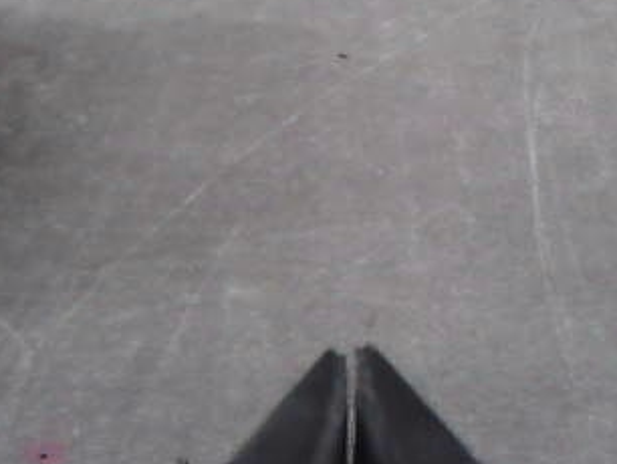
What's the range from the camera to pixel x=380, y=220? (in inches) 13.5
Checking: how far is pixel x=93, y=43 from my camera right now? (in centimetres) 44.0
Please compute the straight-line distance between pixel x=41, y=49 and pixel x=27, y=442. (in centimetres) 23.3
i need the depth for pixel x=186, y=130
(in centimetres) 38.5
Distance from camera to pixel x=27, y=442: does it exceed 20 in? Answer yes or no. no
